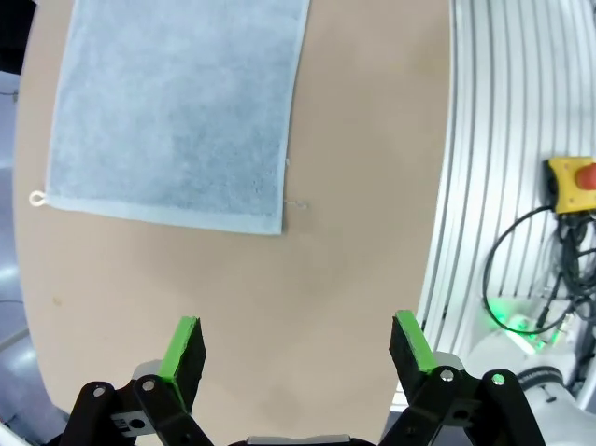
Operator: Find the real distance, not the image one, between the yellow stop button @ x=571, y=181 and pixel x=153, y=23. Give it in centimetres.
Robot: It comes to 58.2 cm.
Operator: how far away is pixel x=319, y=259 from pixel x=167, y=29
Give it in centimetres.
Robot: ~31.5 cm
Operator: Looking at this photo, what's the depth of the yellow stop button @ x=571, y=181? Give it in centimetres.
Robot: Around 36.2 cm.
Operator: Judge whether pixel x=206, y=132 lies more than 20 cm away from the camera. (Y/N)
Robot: Y
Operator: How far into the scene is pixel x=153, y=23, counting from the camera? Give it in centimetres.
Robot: The depth is 32.8 cm.
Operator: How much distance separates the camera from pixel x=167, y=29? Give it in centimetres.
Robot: Close to 32.8 cm.
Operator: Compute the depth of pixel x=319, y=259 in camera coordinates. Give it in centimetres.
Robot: That's 35.0 cm.
